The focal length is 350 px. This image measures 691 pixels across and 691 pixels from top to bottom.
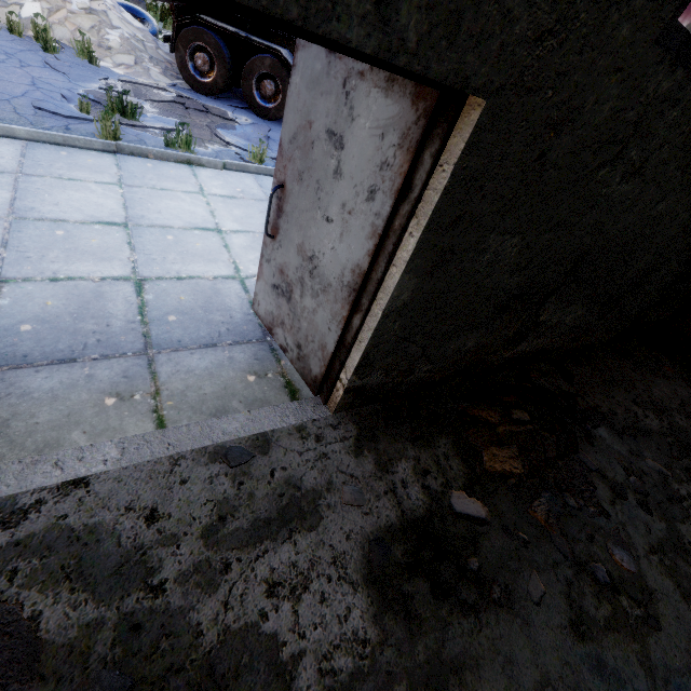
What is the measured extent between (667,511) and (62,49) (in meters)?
13.2

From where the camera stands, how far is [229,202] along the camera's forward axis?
16.6 ft

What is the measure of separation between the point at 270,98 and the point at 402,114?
342 inches

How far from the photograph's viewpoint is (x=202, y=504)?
2.05 m

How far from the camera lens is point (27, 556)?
5.44 ft

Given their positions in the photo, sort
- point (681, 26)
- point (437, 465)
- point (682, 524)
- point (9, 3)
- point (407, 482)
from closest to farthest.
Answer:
point (681, 26) < point (407, 482) < point (437, 465) < point (682, 524) < point (9, 3)

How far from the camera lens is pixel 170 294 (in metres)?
3.35

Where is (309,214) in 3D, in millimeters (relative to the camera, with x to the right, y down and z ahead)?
(-247, -895, 2357)

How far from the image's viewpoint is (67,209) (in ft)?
12.4

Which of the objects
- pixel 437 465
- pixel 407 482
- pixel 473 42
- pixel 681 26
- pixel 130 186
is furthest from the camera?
pixel 130 186

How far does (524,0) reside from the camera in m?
1.17

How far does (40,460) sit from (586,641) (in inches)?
137

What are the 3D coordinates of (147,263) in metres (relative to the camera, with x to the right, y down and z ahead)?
(-2.04, -0.84, 3.55)

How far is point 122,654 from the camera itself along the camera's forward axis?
1529 mm

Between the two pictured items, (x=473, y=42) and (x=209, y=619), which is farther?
(x=209, y=619)

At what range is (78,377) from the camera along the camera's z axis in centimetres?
247

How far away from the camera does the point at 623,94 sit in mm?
1677

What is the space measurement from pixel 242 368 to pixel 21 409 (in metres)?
1.43

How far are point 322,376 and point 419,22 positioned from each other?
6.89ft

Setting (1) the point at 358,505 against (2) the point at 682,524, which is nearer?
(1) the point at 358,505

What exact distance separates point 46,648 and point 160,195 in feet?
15.3

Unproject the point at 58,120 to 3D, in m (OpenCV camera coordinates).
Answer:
(-4.33, -3.40, 5.22)

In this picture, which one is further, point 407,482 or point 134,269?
point 134,269
